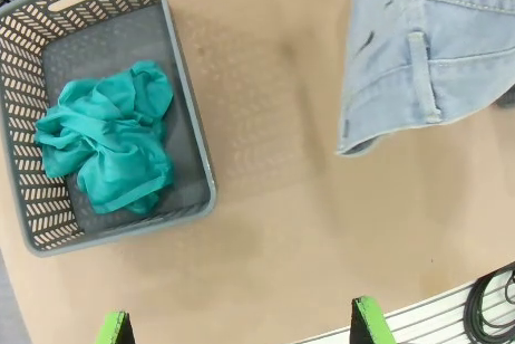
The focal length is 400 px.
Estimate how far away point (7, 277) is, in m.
1.41
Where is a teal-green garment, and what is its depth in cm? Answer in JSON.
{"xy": [104, 131], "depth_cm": 40.0}
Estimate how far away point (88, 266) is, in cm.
53.5
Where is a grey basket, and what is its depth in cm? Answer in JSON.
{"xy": [104, 20], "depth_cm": 52.1}
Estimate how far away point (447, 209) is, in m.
0.50
